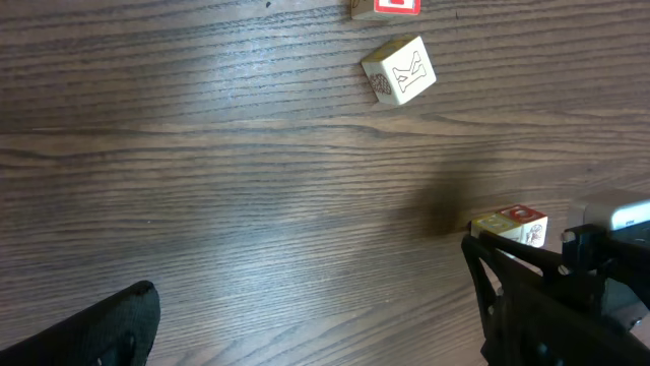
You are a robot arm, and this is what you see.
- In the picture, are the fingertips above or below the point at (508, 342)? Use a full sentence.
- In the picture, the fingertips are above the point at (508, 342).
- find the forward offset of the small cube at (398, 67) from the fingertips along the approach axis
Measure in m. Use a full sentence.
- The approach-axis offset between the TCP and the small cube at (398, 67) is 0.134 m.
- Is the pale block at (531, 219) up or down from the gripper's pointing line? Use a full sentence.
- To aim directly at the pale block at (531, 219), the end effector must shift, in its own frame, down.
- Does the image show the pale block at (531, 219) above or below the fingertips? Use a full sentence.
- In the image, the pale block at (531, 219) is above the fingertips.
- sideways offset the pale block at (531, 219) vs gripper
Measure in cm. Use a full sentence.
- For the fingers to line up with the pale block at (531, 219), the hand should shift 18.1 cm to the right.
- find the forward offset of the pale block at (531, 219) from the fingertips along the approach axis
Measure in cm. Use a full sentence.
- Along where the gripper points, the separation between its tips and the pale block at (531, 219) is 17.5 cm.
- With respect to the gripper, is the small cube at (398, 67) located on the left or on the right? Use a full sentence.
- Measured against the claw, the small cube at (398, 67) lies right.
